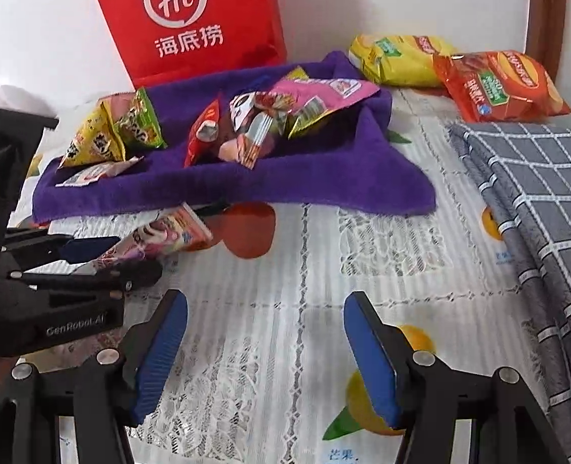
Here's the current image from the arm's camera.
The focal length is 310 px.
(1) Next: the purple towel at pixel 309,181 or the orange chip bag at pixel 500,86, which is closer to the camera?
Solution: The purple towel
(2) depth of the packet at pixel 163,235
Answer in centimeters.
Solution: 21.1 centimeters
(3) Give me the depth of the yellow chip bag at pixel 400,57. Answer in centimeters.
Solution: 32.8 centimeters
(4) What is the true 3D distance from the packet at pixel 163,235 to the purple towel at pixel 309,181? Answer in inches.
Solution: 4.5 inches
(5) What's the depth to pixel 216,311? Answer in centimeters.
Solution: 19.1 centimeters
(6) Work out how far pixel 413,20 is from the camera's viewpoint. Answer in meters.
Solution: 0.390 meters
